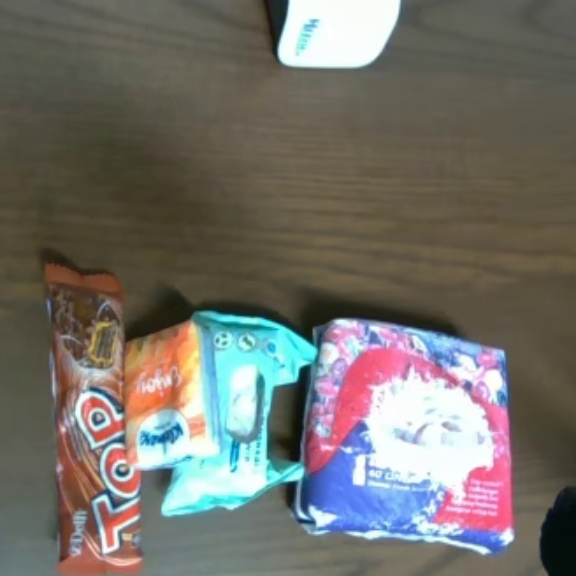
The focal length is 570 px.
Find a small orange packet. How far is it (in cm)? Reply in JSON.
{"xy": [171, 436], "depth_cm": 30.4}
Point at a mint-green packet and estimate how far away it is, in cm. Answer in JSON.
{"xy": [264, 352], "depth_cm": 34.6}
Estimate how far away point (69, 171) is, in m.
0.38
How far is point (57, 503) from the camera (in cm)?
32.8
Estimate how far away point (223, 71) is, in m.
0.43
